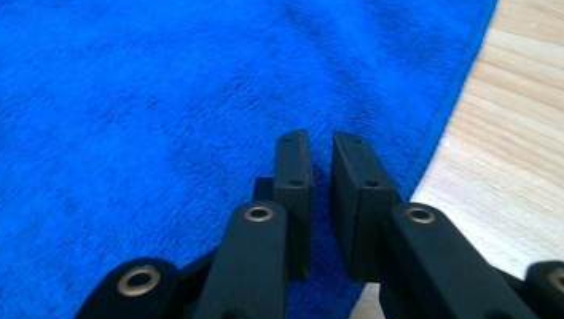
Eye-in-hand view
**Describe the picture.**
A black two-fingered gripper is held over a blue cloth lying on a light wooden surface.

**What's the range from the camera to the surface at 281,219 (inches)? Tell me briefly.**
Somewhere near 2.7in.

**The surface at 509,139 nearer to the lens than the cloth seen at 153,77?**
yep

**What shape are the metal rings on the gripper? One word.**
Round

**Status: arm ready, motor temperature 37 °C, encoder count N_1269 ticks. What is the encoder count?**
N_1269 ticks

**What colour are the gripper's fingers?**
The gripper's fingers are black.

